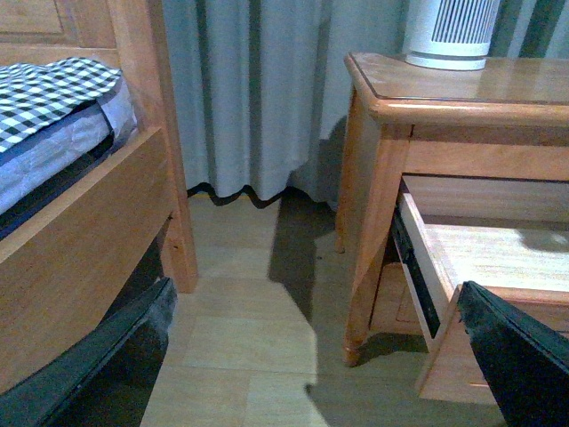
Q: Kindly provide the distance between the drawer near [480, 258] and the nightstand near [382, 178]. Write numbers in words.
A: One hundred forty-four millimetres
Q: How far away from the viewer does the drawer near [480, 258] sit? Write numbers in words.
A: Three hundred ninety-eight millimetres
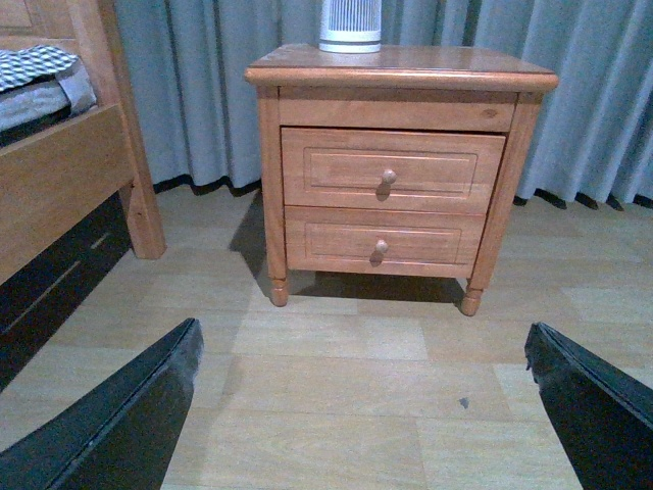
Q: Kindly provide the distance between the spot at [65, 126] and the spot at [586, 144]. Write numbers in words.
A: One thousand two hundred ninety-seven millimetres
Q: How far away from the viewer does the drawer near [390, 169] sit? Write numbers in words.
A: Six hundred eighty-four millimetres
